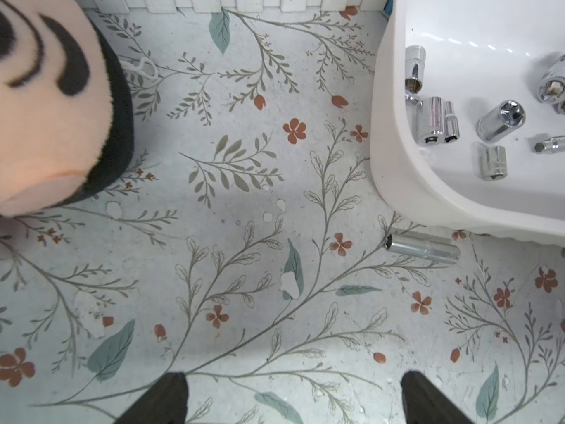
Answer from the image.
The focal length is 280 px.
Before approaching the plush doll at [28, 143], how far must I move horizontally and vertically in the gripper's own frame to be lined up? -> Left by 96 millimeters / up by 69 millimeters.
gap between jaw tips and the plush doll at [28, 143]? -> 124 millimeters.
